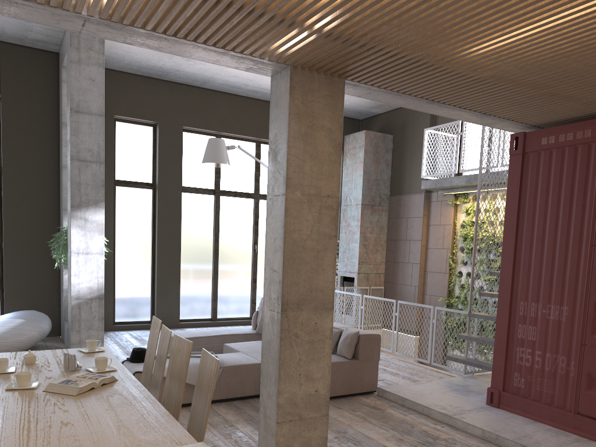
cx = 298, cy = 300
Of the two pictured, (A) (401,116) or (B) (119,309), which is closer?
(B) (119,309)

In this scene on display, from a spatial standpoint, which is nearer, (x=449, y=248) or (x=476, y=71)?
(x=476, y=71)

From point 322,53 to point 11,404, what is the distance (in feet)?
10.3

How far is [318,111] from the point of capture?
13.6 ft

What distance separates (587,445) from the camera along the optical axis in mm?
4815

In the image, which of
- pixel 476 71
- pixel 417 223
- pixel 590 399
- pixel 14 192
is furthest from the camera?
pixel 417 223

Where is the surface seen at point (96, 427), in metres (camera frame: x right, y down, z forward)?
(-1.04, 0.66, 2.64)

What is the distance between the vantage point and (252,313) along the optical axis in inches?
476

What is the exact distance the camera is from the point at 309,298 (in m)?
4.31

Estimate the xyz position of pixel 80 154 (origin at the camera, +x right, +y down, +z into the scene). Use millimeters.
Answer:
(-3375, -2265, 7924)

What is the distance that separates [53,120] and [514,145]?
7797 millimetres

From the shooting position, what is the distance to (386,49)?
141 inches

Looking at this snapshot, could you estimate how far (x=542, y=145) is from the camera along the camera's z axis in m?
5.35

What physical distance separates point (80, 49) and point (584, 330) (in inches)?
310

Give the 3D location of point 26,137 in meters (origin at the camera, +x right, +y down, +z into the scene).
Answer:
(-4.78, -2.87, 8.99)

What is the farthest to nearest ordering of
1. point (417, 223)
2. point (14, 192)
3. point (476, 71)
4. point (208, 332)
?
1. point (417, 223)
2. point (14, 192)
3. point (208, 332)
4. point (476, 71)

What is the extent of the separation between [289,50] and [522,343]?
392 centimetres

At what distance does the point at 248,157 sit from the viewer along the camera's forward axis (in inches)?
460

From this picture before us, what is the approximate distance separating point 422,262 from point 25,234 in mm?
7875

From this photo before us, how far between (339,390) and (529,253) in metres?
2.69

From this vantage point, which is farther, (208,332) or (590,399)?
(208,332)

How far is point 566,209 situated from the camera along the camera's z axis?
5172mm

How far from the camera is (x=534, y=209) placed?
216 inches
